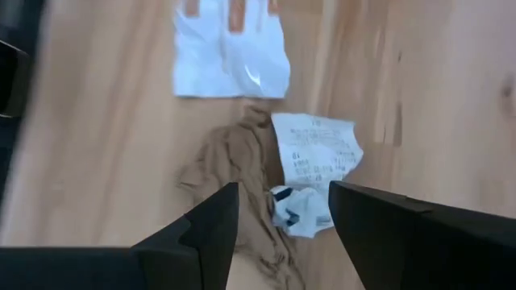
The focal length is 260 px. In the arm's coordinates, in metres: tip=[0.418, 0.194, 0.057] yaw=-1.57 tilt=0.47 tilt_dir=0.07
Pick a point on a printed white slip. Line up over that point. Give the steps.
Printed white slip: at (314, 153)
Going straight down, the gripper lands at: (280, 188)
Offset right in the image ~ 0.020 m
Offset up in the image ~ 0.019 m
Image right, in the arm's axes = (cos(yaw), sin(yaw)) = (cos(-1.57), sin(-1.57)) = (0.001, -1.000)
Image up, in the arm's axes = (-sin(yaw), cos(yaw)) = (1.000, 0.001)
Move = offset right * image right + offset up * image up = 0.020 * (0.001, -1.000) + 0.019 * (1.000, 0.001) = (0.019, -0.020) m
Goal = tip + move = (0.418, 0.194) + (0.019, -0.020) = (0.437, 0.174) m
Length of the move = sqrt(0.019**2 + (-0.020)**2) = 0.028 m
Already lined up (within 0.02 m)? 0.028 >= 0.02, so no
